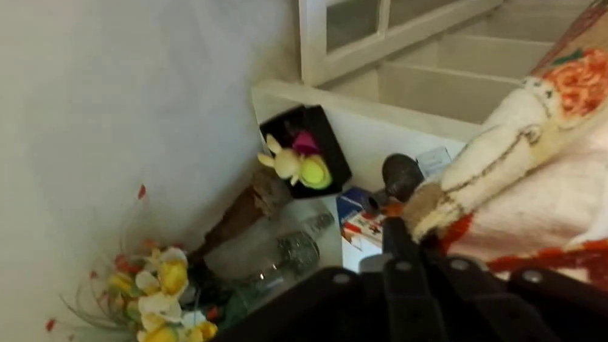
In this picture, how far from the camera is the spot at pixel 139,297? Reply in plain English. The camera sees the spot at pixel 139,297 at a depth of 866 mm.
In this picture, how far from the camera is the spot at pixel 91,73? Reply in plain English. The camera sees the spot at pixel 91,73 at a depth of 778 mm.
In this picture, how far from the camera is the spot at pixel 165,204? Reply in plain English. The camera sees the spot at pixel 165,204 at a depth of 932 mm.
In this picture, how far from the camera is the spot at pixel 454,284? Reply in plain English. The camera sees the spot at pixel 454,284 at a depth of 115 mm.
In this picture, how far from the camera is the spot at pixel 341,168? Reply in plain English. The camera sees the spot at pixel 341,168 at a depth of 822 mm.
